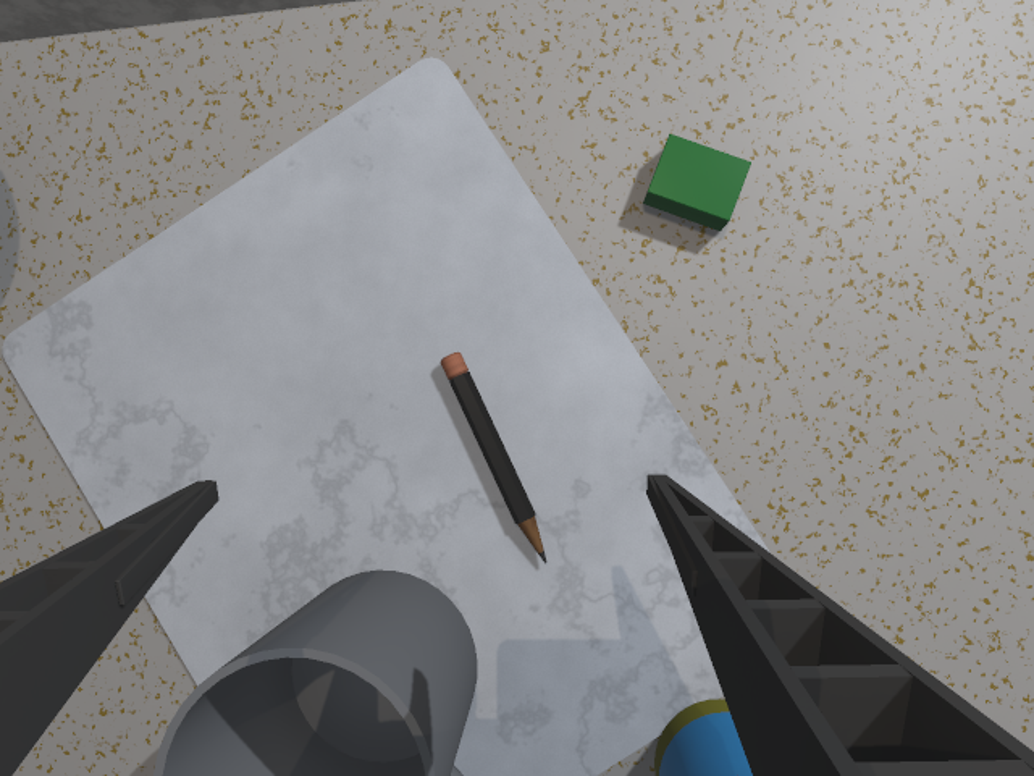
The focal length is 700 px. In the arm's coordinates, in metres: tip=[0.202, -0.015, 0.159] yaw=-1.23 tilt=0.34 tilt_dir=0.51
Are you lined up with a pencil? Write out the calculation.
Pencil: at (493, 448)
Spot straight below the gripper: (494, 452)
Error right in the image ≈ 0.000 m
Error up in the image ≈ 0.002 m
Image right, in the arm's axes = (cos(yaw), sin(yaw)) = (cos(-1.23), sin(-1.23)) = (0.334, -0.942)
Image up, in the arm's axes = (-sin(yaw), cos(yaw)) = (0.942, 0.334)
Move = error right × image right + error up × image up = 0.000 × (0.334, -0.942) + 0.002 × (0.942, 0.334) = (0.002, 0.001) m
Goal = tip + move = (0.202, -0.015) + (0.002, 0.001) = (0.204, -0.014) m
Length of the move = √(0.002² + 0.001²) = 0.002 m
Lined up (within 0.02 m)? 0.002 < 0.02, so yes
